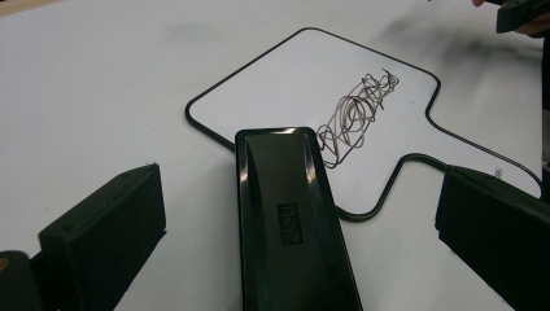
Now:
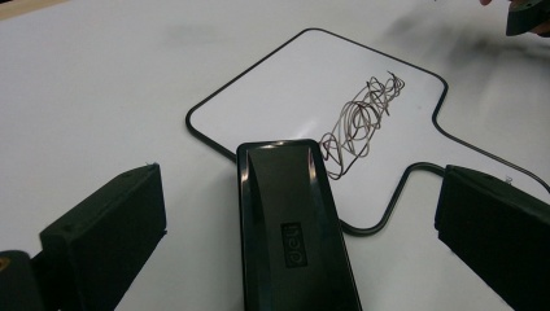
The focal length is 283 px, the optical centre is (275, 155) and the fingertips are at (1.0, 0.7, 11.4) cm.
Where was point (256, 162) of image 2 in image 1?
[254, 148]
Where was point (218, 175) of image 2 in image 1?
[217, 163]
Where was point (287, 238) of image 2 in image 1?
[283, 218]
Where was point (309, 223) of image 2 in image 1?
[305, 205]
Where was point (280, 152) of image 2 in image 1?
[278, 138]
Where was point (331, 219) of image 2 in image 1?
[328, 205]
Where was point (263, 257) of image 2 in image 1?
[260, 235]
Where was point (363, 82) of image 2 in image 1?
[359, 78]
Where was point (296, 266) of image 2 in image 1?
[292, 243]
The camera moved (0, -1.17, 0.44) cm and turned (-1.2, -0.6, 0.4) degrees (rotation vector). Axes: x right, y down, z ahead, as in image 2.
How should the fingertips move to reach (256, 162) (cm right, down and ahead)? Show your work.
Same point in image 1: (254, 148)
Lens distortion: small
Corrected for the turn = (254, 148) rotated by (1.2, 0.6, -0.4) degrees = (257, 142)
Disparity in y = 142 - 162 = -20 px
Pixels from centre = 142 - 155 = -13 px
Depth = (focal length * move down - pixels from centre * move ahead) / disparity = (283 * (-1.17) - (-13) * 0.44) / (-20) = (-331.11 - (-5.72)) / (-20) = -325.39 / (-20) = 16.3 cm
Right of the camera = (x - centre x) * depth / focal length = (256 - 275) * 16.3 / 283 = -1.1 cm
Down from the camera = (y - centre y) * depth / focal length = (162 - 155) * 16.3 / 283 = 0.4 cm
Offset = (right, down, depth) - fingertips = (-1.1, 0.4, 16.3) - (1.0, 0.7, 11.4) = (-2.1, -0.3, 4.9) cm
If I closed now, would that point be between the fingertips? no
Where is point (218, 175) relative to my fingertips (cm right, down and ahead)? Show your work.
Same point in image 1: (217, 163)
Lens distortion: small
Corrected for the turn = (217, 163) rotated by (1.2, 0.6, -0.4) degrees = (220, 157)
Disparity in y = 157 - 175 = -18 px
Pixels from centre = 157 - 155 = 2 px
Depth = (focal length * move down - pixels from centre * move ahead) / disparity = (283 * (-1.17) - 2 * 0.44) / (-18) = (-331.11 - 0.88) / (-18) = -331.99 / (-18) = 18.4 cm
Right of the camera = (x - centre x) * depth / focal length = (218 - 275) * 18.4 / 283 = -3.7 cm
Down from the camera = (y - centre y) * depth / focal length = (175 - 155) * 18.4 / 283 = 1.3 cm
Offset = (right, down, depth) - fingertips = (-3.7, 1.3, 18.4) - (1.0, 0.7, 11.4) = (-4.7, 0.6, 7.0) cm
If I closed now, would that point be between the fingertips? no
